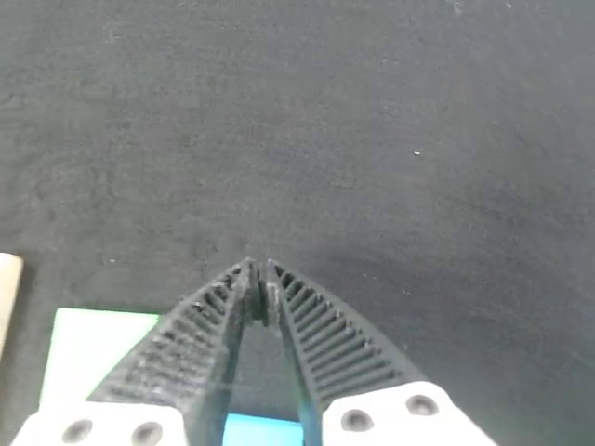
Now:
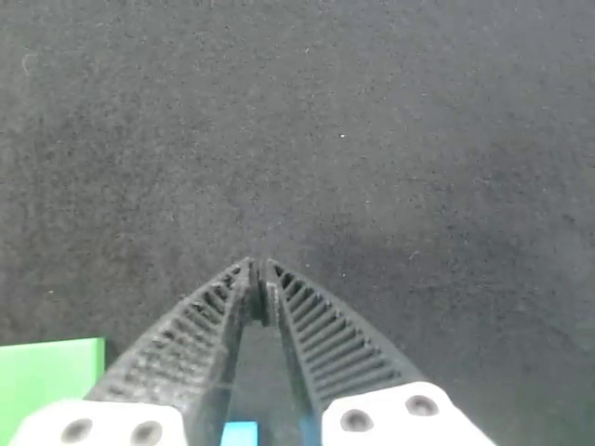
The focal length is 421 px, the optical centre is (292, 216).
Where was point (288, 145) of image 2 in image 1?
[363, 154]
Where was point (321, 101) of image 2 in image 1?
[401, 116]
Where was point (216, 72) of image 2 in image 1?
[301, 70]
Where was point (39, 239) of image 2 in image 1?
[107, 206]
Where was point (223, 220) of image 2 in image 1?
[290, 218]
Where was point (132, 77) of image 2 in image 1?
[218, 61]
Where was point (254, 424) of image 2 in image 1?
[297, 425]
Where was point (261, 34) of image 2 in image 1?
[350, 40]
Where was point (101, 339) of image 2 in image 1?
[155, 315]
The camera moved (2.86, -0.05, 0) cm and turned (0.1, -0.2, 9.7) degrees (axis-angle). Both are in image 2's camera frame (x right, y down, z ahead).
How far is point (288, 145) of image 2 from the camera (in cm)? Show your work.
Same point in image 1: (363, 154)
Lens distortion: small
Without the rotation = (363, 154) rotated by (-0.1, 0.2, -9.7) degrees = (353, 144)
Shift in x = 353 − 288 = 65 px
Pixels from centre = 353 − 292 = 61 px
Depth = (focal length × move right − pixels from centre × move ahead) ÷ shift = (421 × 2.86 − 61 × 0) ÷ 65 = (1204.06 − 0) ÷ 65 = 1204.06 ÷ 65 = 18.5 cm
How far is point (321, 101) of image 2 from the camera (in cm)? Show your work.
Same point in image 1: (401, 116)
Lens distortion: small
Without the rotation = (401, 116) rotated by (-0.1, 0.2, -9.7) degrees = (384, 100)
Shift in x = 384 − 321 = 63 px
Pixels from centre = 384 − 292 = 92 px
Depth = (focal length × move right − pixels from centre × move ahead) ÷ shift = (421 × 2.86 − 92 × 0) ÷ 63 = (1204.06 − 0) ÷ 63 = 1204.06 ÷ 63 = 19.1 cm
